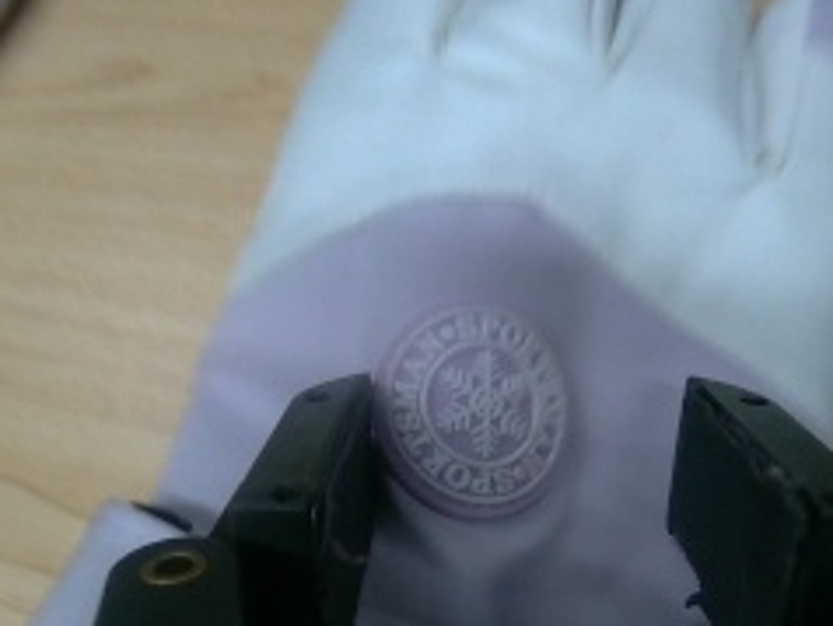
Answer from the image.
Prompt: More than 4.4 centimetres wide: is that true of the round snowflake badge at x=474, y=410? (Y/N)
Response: N

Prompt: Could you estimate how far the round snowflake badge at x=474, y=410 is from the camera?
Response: 94 millimetres

